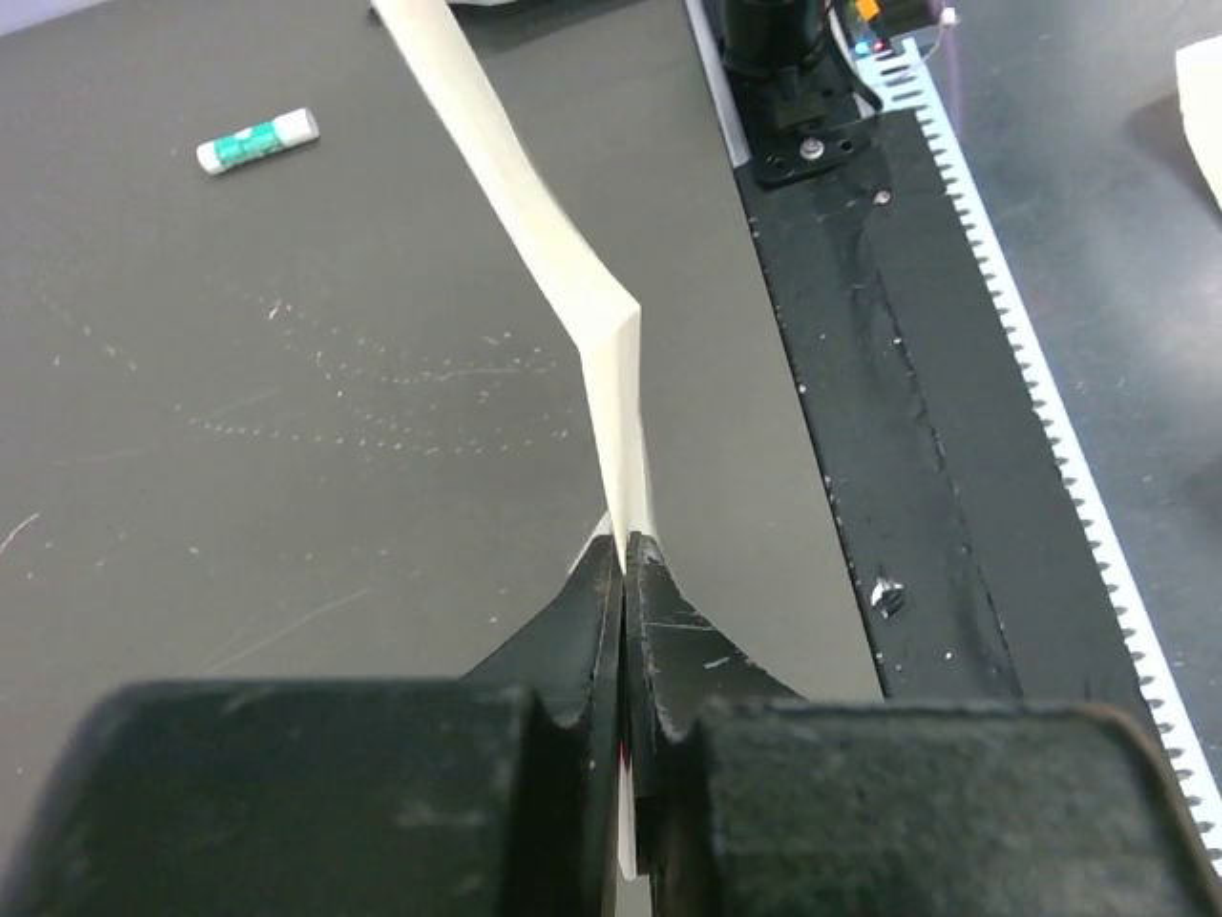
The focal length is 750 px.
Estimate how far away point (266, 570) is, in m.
0.44
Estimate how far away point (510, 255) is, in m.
0.47
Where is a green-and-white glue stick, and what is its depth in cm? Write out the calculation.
Location: (294, 128)
Opposite edges: (201, 162), (316, 120)
Span in the image = √((316 - 201)² + (162 - 120)²) = 122 px
Actual span ≈ 8.6 cm
Distance from the camera = focal length · actual span / span in the image = 750 · 8.6 / 122 = 52.9 cm
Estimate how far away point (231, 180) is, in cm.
52.6
